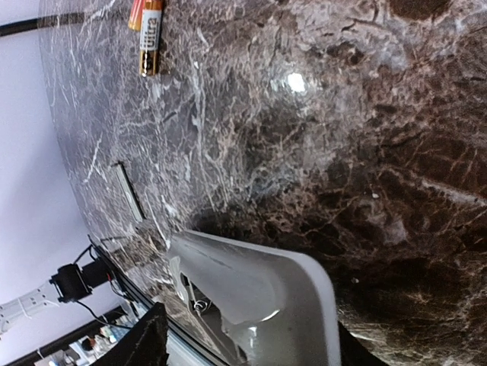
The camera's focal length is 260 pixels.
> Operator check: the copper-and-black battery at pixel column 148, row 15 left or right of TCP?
left
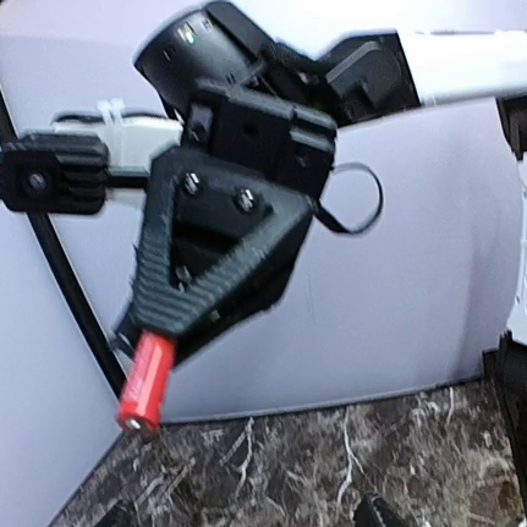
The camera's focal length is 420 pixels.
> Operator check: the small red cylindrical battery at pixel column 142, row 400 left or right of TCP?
left
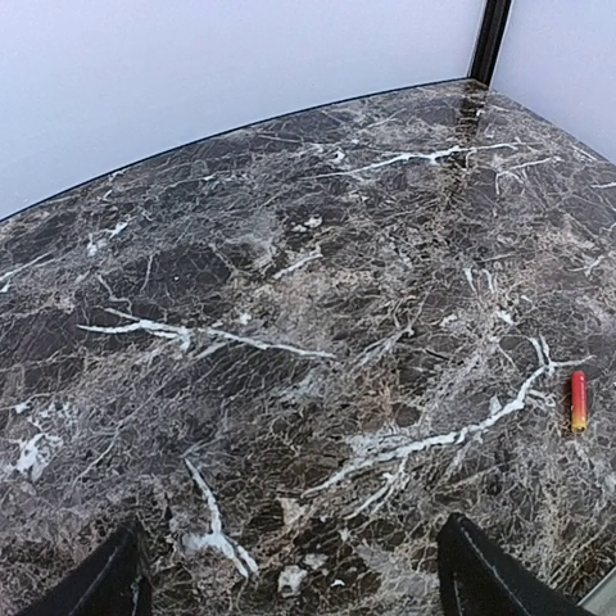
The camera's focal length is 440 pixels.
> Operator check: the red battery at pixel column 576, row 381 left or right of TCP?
right
